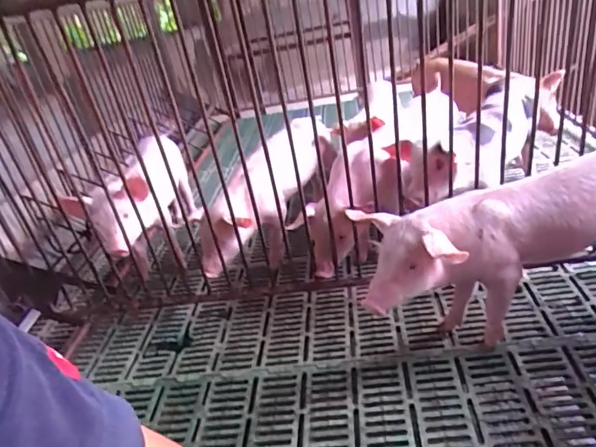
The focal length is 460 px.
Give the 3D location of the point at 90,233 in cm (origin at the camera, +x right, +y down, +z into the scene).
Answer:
(-51.6, 2.6, 115.9)

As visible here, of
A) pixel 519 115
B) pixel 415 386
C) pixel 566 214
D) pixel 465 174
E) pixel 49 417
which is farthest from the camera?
pixel 519 115

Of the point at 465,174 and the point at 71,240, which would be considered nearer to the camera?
the point at 465,174

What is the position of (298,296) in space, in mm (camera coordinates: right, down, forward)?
(3, 183, 1135)

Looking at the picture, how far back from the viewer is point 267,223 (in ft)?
3.976

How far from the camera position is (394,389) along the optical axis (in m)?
0.844

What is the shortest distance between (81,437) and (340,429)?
64.4 cm

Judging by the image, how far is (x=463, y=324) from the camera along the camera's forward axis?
3.085 feet

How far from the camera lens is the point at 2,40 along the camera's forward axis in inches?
39.06

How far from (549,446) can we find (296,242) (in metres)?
0.761

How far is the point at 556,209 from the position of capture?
28.88 inches

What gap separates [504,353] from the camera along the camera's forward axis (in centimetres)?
85.9

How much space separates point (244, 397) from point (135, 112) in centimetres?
67.0

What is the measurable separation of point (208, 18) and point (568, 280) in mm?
988

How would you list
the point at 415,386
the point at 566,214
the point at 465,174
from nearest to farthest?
the point at 566,214 → the point at 415,386 → the point at 465,174

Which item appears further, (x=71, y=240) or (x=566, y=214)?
(x=71, y=240)

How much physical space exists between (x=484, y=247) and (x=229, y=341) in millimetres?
633

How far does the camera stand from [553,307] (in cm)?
94.8

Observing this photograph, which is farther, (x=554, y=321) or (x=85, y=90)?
(x=85, y=90)

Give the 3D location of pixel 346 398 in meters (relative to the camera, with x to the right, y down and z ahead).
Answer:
(0.092, 0.331, 0.853)

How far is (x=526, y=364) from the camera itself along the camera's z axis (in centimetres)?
83.3

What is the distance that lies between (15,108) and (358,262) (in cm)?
89.1

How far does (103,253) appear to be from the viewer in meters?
1.163
